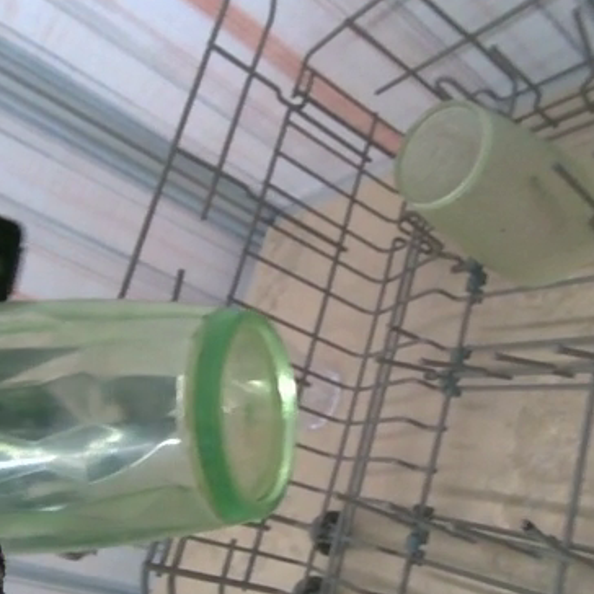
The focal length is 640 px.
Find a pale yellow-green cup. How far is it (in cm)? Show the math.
Position in the image: (503, 188)
Endpoints: (474, 260), (533, 132)
Apparent size = √((533 - 474)² + (260 - 132)²) = 141 px
True size ≈ 7.2 cm
Distance from the camera = focal length · true size / apparent size = 640 · 7.2 / 141 = 32.7 cm
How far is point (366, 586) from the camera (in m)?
0.483
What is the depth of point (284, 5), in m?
0.568
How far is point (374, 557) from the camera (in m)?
0.488
